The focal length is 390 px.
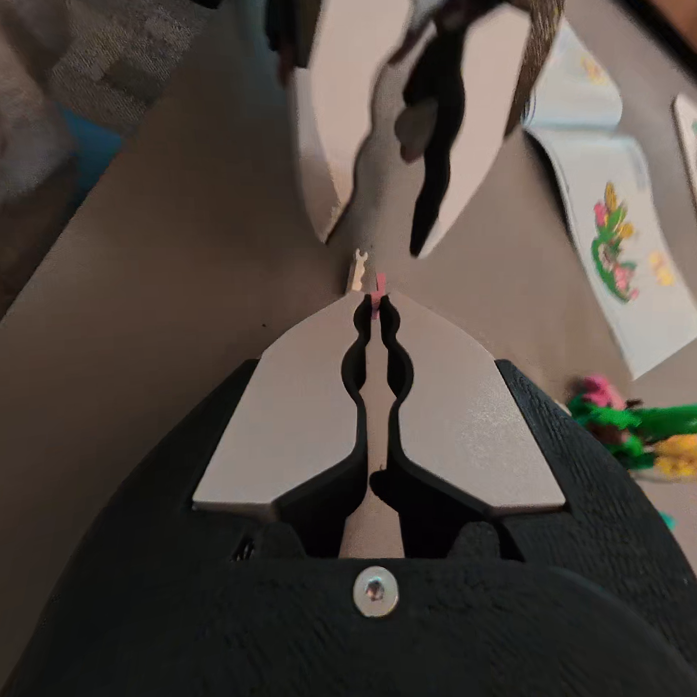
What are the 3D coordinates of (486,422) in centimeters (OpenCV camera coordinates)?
(2.9, 1.5, 7.8)

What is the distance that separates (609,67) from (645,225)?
0.596 ft

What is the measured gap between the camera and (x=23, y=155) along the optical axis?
0.16 m

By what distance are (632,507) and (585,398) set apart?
0.581ft

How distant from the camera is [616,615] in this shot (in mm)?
48

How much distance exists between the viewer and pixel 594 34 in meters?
0.35

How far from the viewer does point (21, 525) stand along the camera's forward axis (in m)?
0.12

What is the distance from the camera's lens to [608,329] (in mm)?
249

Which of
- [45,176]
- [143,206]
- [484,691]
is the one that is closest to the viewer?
[484,691]

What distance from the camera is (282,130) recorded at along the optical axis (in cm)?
18.2

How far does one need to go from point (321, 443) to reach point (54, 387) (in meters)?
0.10

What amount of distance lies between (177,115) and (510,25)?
0.13m

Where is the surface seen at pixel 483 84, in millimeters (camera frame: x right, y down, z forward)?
(48, -94, 128)

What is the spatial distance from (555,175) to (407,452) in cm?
28.0

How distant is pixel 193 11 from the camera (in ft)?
3.22

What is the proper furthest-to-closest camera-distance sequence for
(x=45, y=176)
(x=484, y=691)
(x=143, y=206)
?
(x=45, y=176) → (x=143, y=206) → (x=484, y=691)

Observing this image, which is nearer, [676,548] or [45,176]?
[676,548]

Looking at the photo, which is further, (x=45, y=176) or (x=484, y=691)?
(x=45, y=176)

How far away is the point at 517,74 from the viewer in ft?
0.43

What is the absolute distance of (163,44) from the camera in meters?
0.94

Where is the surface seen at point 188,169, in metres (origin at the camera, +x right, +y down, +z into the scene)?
(-0.064, -0.074, 0.160)

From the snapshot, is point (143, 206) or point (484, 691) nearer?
point (484, 691)

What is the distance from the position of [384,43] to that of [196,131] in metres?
0.09
